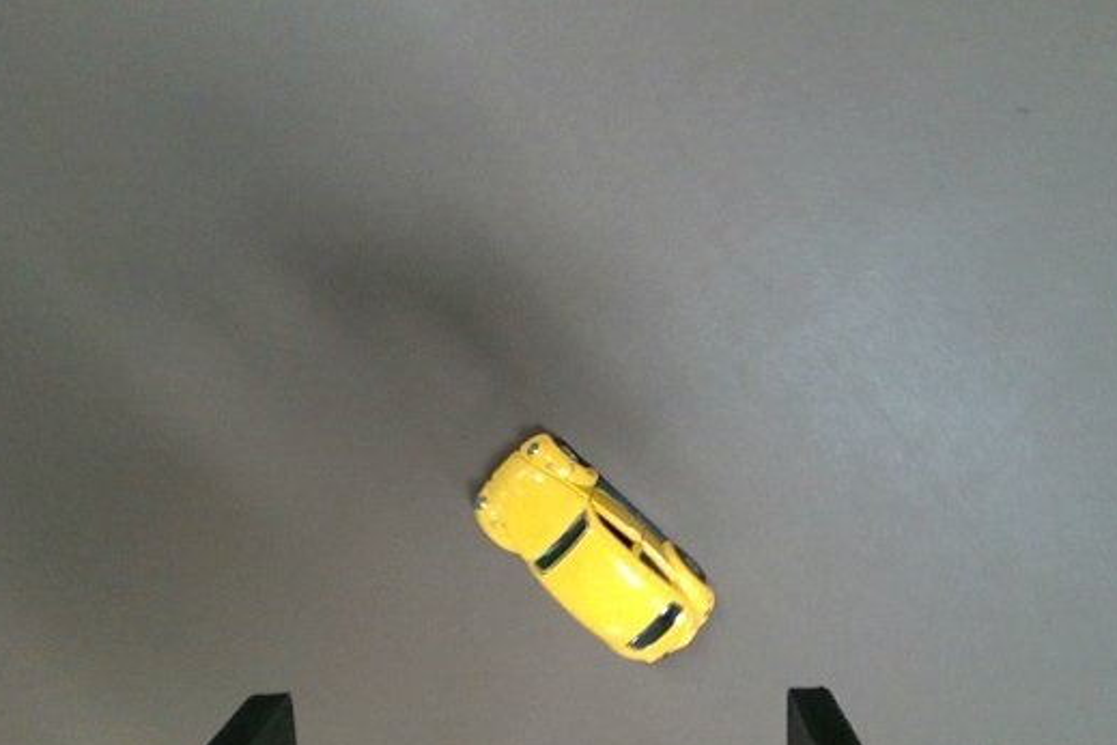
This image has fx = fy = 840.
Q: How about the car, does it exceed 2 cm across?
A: Yes.
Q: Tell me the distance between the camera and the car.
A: 31.2 cm.
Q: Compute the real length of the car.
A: 10.1 cm.
